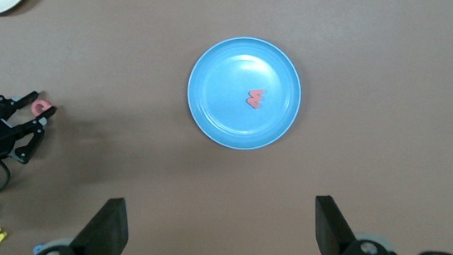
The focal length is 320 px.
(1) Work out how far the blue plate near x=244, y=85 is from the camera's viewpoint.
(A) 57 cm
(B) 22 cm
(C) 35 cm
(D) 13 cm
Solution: (A) 57 cm
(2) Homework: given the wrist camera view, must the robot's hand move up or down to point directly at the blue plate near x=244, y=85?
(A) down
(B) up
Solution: (B) up
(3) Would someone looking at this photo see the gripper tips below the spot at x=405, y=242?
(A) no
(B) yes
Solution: (A) no
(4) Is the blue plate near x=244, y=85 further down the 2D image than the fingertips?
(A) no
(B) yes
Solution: (A) no
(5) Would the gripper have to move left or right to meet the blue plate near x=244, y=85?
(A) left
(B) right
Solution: (B) right
